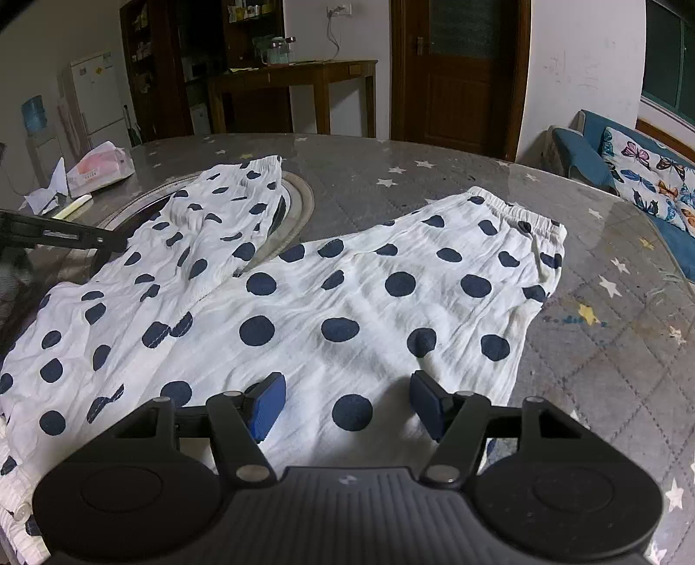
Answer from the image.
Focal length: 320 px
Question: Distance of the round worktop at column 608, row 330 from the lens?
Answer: About 18.8 centimetres.

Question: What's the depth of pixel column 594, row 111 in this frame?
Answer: About 129.1 centimetres.

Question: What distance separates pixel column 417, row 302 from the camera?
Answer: About 20.7 centimetres.

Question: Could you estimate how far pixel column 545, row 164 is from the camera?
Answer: About 145.2 centimetres.

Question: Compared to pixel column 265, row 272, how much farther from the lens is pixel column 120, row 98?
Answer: About 211.8 centimetres.

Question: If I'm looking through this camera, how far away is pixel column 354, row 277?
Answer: About 22.5 centimetres.

